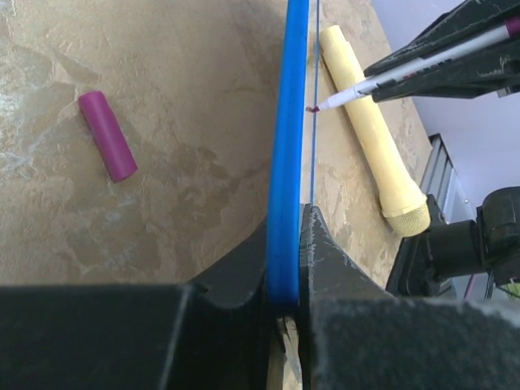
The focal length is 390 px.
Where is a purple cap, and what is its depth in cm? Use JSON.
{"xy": [121, 164], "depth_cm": 17.8}
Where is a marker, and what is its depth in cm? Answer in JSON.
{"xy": [511, 27], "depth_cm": 20.9}
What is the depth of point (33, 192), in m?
0.153
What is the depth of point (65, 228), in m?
0.159
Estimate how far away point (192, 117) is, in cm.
23.4
